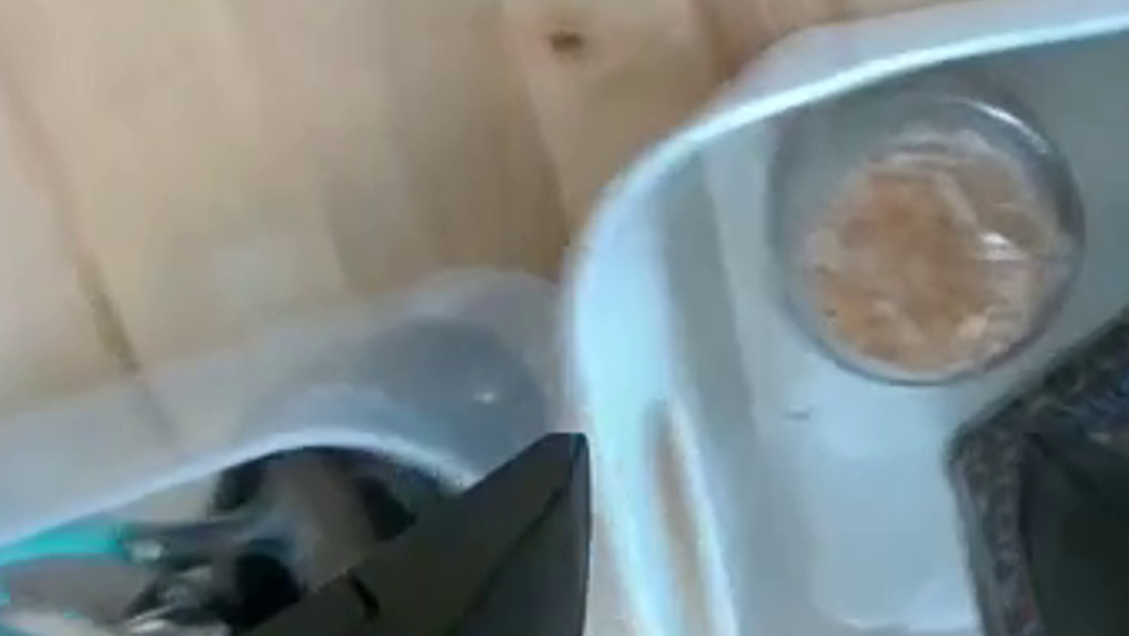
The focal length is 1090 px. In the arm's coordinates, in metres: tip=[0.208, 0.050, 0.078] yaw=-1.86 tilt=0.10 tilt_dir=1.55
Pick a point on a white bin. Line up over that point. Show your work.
White bin: pixel (784, 577)
Going straight down, the gripper lands at: (834, 224)
Offset right in the image ≈ -0.007 m
Offset up in the image ≈ -0.071 m
Image right, in the arm's axes = (cos(yaw), sin(yaw)) = (cos(-1.86), sin(-1.86)) = (-0.285, -0.958)
Image up, in the arm's axes = (-sin(yaw), cos(yaw)) = (0.958, -0.285)
Move = offset right * image right + offset up * image up = -0.007 * (-0.285, -0.958) + (-0.071) * (0.958, -0.285) = (-0.066, 0.027) m
Goal = tip + move = (0.208, 0.050) + (-0.066, 0.027) = (0.142, 0.077) m
Length of the move = sqrt((-0.066)^2 + 0.027^2) = 0.071 m
Lined up already (within 0.02 m)? 0.071 >= 0.02, so no
